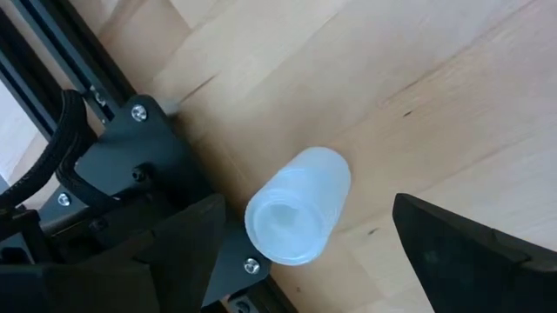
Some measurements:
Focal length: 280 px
Say the depth of the frosted white medicine bottle at (295, 216). I need it in millimetres. Answer: 99 mm
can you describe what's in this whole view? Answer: a frosted, whitish cylindrical object sits on a light wooden surface with a few dark marks in the grain. black gripper fingers come in on either side of it. on the left there's a black plate with silver screws, some dark metal rails and a black cable.
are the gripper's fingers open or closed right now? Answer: open
Tell me whether the spot at (254, 144) is closer to the camera than the spot at (322, 198). Return a boolean. Answer: false
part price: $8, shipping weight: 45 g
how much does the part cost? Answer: the part costs $8.
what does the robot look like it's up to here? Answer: it looks like the gripper is lined up to grab a small translucent white object off the wooden surface.
Checking: how far is the spot at (172, 249) from my camera right now? I need it in millimetres. Answer: 71 mm
